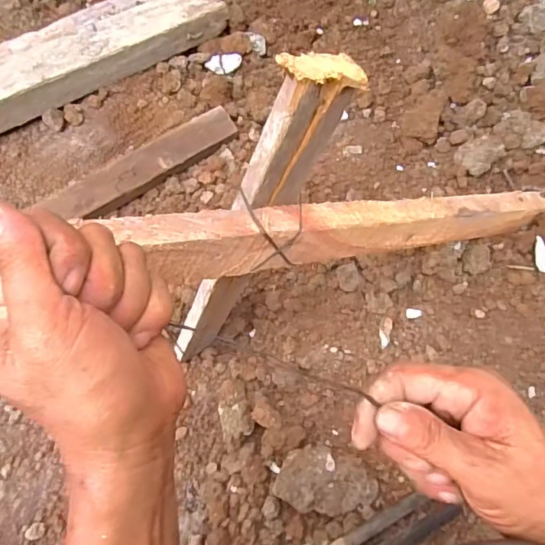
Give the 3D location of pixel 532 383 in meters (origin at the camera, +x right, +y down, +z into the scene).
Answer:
(0.311, 0.131, 0.628)

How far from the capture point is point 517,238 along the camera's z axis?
70.3 centimetres

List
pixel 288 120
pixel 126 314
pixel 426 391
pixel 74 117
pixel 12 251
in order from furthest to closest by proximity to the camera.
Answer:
pixel 74 117
pixel 288 120
pixel 426 391
pixel 126 314
pixel 12 251

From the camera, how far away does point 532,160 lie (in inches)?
29.77

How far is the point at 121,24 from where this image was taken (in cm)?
75.9

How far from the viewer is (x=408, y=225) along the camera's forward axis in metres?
0.523

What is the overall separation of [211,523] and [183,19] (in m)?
0.694

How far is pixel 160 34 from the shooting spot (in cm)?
76.4

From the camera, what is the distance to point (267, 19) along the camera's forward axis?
2.732ft

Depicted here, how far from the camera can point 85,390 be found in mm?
207

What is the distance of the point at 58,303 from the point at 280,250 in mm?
251

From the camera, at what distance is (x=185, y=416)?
2.095 ft

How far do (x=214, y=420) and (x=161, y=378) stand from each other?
42.0 centimetres

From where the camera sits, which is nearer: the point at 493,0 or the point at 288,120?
the point at 288,120

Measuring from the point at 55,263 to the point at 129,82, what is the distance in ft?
2.167

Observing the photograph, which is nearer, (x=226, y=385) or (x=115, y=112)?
(x=226, y=385)

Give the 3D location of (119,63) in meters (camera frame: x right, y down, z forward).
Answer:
(-0.236, -0.321, 0.765)

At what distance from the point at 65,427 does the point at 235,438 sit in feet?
1.364

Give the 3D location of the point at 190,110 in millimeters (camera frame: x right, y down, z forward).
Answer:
(-131, -259, 801)

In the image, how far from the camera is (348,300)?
0.659 meters

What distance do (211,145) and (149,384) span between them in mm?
584

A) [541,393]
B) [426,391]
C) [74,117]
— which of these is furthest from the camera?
[74,117]
